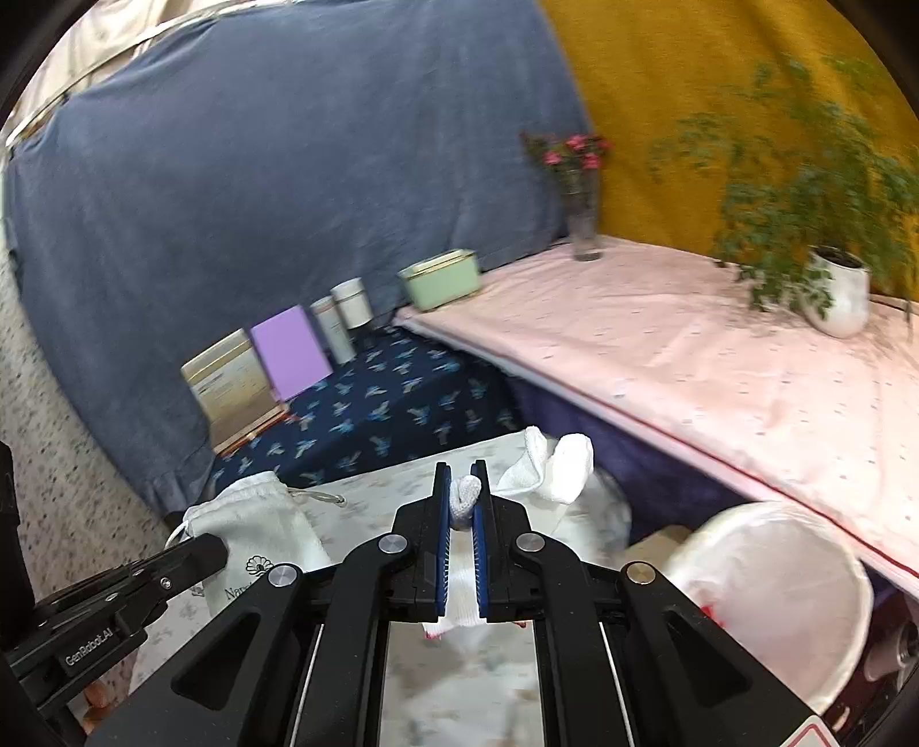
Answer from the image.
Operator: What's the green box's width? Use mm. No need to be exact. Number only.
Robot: 125
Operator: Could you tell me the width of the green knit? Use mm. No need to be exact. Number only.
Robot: green knit not found
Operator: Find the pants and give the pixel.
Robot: not found
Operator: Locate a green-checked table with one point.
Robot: can't see any green-checked table
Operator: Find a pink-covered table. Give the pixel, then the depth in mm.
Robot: (x=690, y=357), 459 mm
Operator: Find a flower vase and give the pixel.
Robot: (x=580, y=230)
